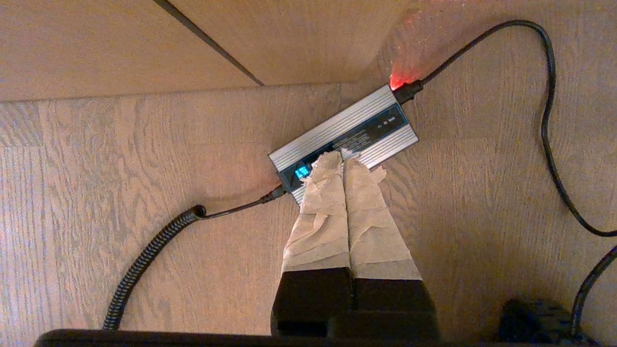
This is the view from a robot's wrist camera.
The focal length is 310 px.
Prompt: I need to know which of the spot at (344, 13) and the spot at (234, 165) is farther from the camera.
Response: Looks like the spot at (234, 165).

